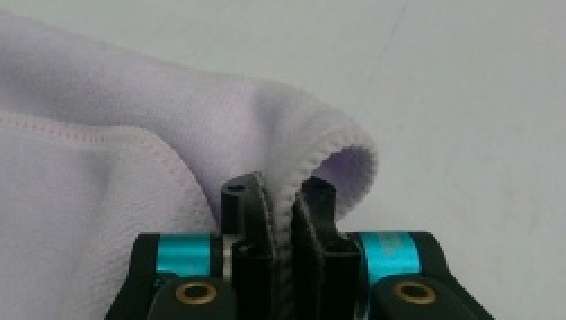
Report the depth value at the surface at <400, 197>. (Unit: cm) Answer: 17.9 cm, roughly.
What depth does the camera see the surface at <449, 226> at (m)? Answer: Close to 0.173 m.
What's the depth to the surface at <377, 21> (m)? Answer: It's 0.240 m away.
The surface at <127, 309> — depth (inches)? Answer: Depth: 2.8 in.
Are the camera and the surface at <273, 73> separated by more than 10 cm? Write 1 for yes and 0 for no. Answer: 1
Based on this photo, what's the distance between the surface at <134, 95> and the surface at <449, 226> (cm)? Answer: Looks like 11.5 cm.
